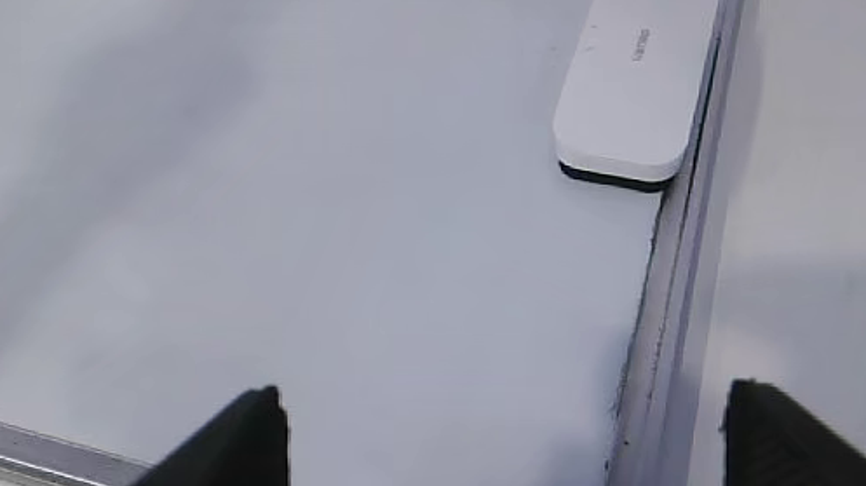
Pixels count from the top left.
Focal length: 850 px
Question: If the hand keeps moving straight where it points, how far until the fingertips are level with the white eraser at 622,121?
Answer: 278 millimeters

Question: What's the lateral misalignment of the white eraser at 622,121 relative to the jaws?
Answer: 60 millimeters to the right

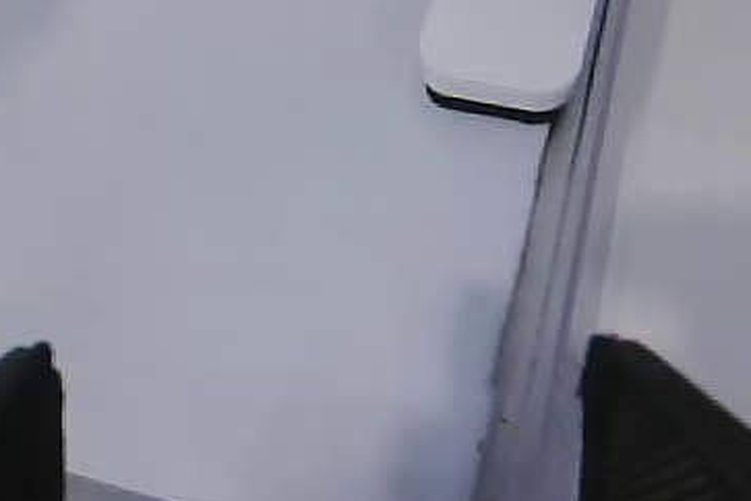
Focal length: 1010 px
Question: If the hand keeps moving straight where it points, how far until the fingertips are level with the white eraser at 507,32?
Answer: 280 millimeters

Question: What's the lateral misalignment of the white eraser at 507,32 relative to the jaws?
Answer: 79 millimeters to the right

